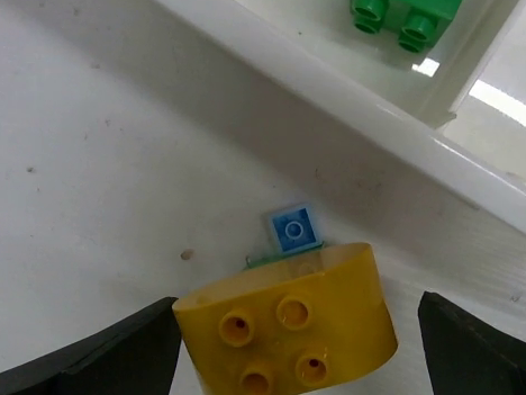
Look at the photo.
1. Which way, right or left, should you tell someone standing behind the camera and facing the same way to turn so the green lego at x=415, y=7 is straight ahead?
Right
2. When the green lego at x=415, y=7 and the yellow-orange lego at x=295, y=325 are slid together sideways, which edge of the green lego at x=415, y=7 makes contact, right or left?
Left
